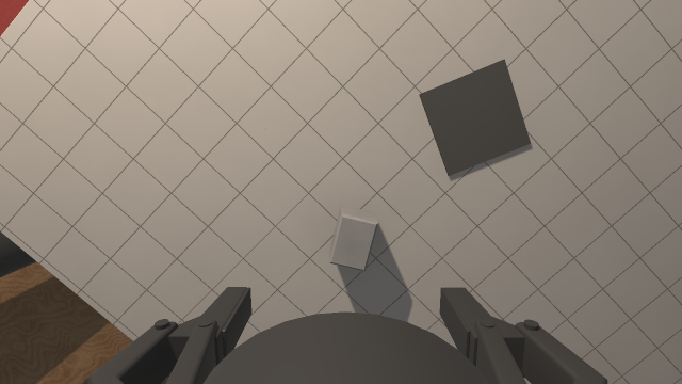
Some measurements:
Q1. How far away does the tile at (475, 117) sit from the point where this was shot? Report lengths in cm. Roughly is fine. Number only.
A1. 26

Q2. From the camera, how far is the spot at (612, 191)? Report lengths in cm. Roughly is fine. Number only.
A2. 27

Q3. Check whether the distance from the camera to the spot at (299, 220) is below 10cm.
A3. No.

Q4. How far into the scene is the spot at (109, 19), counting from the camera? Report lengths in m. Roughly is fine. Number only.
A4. 0.25

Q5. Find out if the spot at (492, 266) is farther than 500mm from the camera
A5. No.

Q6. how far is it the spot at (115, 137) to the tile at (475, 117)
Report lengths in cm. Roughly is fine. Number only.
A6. 27

